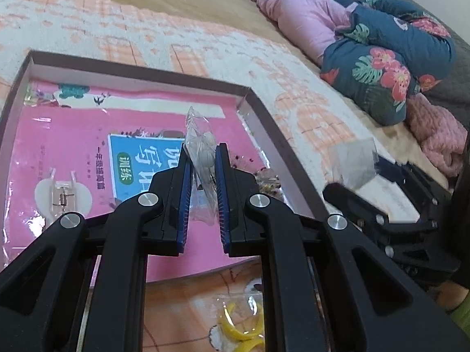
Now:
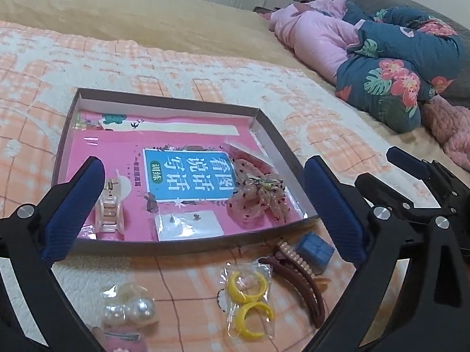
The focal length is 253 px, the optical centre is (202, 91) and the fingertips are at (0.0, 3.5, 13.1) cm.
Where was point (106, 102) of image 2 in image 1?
[64, 69]
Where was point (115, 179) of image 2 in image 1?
[70, 180]
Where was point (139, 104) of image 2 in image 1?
[105, 73]
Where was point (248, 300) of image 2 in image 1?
[246, 336]
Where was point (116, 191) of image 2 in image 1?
[71, 198]
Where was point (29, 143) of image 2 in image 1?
out of view
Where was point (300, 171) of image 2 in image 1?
[298, 168]
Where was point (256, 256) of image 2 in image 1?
[250, 278]
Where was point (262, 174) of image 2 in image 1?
[257, 171]
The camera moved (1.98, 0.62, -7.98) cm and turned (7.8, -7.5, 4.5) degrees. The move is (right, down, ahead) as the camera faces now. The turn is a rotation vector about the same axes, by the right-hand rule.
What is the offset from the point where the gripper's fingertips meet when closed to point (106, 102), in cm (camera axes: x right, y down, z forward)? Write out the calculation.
Match in image 1: (64, 69)
Lens distortion: too large to triangulate
Depth by eye ≈ 35.2 cm
Right of the camera ≈ -14.2 cm
Down from the camera ≈ 1.5 cm
From the fingertips = (right, down, depth) - fingertips = (-14.2, 1.5, 35.2) - (0.0, 3.5, 13.1) = (-14.2, -2.0, 22.1) cm
Is that point where the fingertips would close? no
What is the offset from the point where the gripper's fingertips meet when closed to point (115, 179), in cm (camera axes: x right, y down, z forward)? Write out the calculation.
Match in image 1: (70, 180)
Lens distortion: too large to triangulate
Depth by eye ≈ 22.3 cm
Right of the camera ≈ -8.4 cm
Down from the camera ≈ 8.5 cm
From the fingertips = (right, down, depth) - fingertips = (-8.4, 8.5, 22.3) - (0.0, 3.5, 13.1) = (-8.4, 5.0, 9.2) cm
Is that point where the fingertips would close? no
